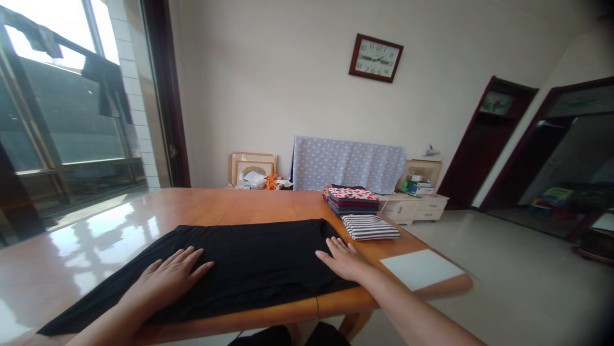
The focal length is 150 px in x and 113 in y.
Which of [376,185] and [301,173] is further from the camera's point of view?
[376,185]

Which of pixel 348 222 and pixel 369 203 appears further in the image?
pixel 369 203

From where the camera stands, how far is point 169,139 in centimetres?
125.3

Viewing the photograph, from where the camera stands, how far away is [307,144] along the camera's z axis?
1463mm

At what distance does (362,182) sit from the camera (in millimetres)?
1819

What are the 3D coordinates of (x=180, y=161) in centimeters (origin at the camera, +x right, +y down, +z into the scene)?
(-114.3, -19.1, 137.3)

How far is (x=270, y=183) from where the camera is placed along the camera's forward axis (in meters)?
1.544

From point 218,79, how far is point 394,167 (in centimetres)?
218.9

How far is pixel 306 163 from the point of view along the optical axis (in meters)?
1.549

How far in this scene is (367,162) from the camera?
5.679ft

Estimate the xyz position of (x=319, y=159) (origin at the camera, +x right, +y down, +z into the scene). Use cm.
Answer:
(11.3, -24.3, 155.9)

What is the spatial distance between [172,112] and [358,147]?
5.487 feet

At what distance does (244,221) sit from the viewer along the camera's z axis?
1.998 ft

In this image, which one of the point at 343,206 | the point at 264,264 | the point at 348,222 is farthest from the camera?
the point at 343,206

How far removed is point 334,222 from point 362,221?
0.114 metres

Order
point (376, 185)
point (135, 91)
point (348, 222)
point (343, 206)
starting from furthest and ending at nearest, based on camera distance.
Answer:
point (376, 185)
point (135, 91)
point (343, 206)
point (348, 222)

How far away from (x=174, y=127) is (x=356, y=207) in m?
1.574

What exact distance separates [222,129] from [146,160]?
0.764 m

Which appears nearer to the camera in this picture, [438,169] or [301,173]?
[301,173]

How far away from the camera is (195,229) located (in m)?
0.516

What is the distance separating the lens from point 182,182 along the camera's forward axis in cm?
143.7

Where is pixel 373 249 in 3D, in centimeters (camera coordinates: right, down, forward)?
(21.3, 31.1, 50.0)

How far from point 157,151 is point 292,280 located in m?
1.676
